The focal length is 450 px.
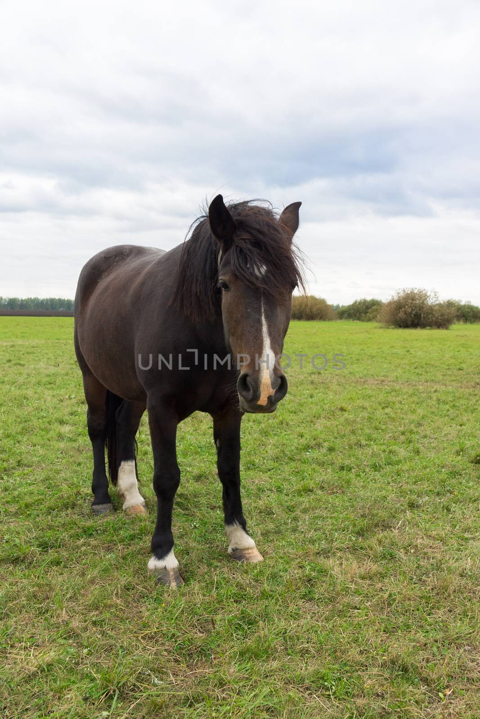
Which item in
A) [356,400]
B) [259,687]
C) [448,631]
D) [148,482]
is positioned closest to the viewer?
[259,687]

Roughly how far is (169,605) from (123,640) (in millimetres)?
369

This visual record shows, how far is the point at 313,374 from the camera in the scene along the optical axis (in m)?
13.1

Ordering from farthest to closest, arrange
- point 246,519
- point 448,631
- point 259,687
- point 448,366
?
point 448,366 > point 246,519 > point 448,631 > point 259,687

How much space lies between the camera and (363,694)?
2082mm

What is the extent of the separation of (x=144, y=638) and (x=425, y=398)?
8419mm

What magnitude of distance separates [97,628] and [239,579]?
926mm

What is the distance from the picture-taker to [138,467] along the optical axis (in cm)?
534

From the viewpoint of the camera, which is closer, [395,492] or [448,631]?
[448,631]

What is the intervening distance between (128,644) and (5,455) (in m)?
3.91

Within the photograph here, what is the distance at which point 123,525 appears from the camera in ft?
12.8

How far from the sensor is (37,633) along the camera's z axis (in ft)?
8.07

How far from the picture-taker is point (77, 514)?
410 centimetres

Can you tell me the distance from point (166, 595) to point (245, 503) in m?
1.59

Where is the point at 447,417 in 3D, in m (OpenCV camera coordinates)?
(3.62, 1.02, 7.88)

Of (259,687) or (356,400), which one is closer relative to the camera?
(259,687)

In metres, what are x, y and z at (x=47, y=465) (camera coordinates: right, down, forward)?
(-2.26, 1.25, 5.33)

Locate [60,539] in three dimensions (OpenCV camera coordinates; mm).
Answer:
(-1428, 1426, 3586)

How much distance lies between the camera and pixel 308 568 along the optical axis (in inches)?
123

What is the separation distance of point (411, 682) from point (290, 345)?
2003 cm

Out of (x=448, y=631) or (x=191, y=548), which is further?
(x=191, y=548)

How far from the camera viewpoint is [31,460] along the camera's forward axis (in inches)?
213

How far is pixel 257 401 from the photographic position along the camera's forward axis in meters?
2.42
